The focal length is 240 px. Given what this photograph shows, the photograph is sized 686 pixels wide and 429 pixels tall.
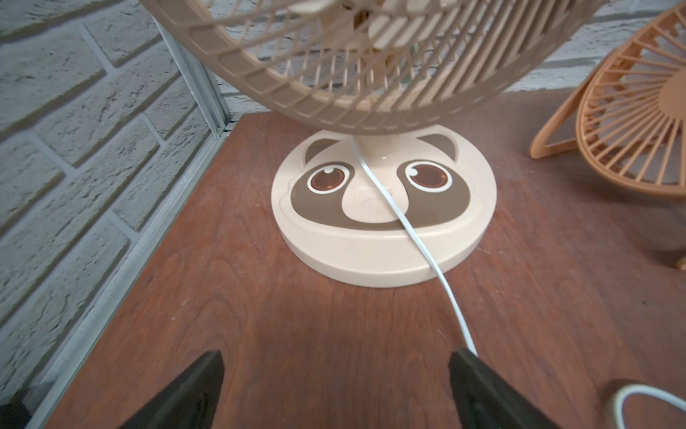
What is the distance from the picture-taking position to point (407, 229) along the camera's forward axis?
182mm

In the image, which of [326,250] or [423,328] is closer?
[423,328]

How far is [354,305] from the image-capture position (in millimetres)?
181

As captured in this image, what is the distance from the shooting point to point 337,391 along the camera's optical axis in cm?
14.8

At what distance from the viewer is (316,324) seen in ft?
0.577

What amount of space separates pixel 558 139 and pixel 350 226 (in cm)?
24.3

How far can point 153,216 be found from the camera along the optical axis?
32.4 centimetres

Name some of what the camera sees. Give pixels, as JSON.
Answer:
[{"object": "small orange fan", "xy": [631, 122]}]

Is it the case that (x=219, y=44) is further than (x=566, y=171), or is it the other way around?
(x=566, y=171)

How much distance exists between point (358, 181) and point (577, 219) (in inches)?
7.40

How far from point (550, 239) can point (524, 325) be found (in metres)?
0.077

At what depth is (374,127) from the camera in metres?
0.152

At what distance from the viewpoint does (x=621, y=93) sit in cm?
18.7

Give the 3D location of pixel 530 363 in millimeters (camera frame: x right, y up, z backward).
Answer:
(118, -82, -146)

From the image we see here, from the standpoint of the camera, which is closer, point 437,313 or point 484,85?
point 484,85

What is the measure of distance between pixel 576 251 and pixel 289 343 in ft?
0.746

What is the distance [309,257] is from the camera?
7.74 inches

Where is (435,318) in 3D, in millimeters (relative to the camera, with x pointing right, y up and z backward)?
(68, -65, -168)
